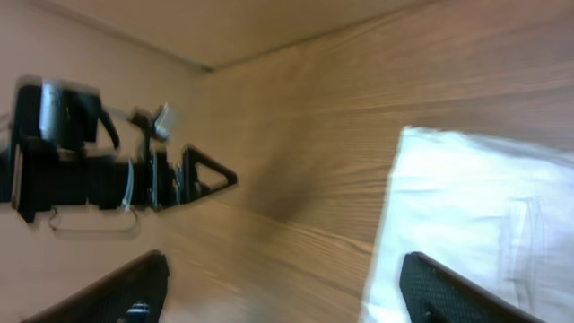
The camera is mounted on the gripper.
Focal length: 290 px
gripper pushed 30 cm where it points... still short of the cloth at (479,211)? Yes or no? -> No
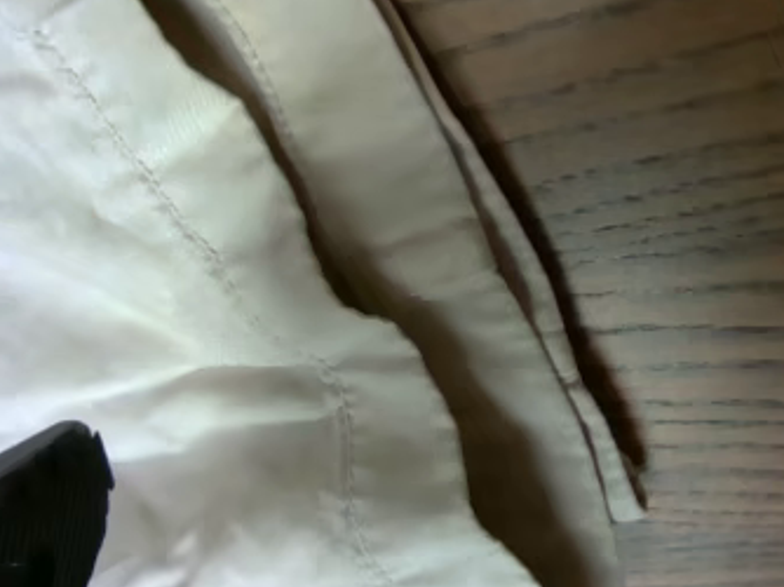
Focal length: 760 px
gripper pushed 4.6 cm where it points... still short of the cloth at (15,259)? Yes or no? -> Yes
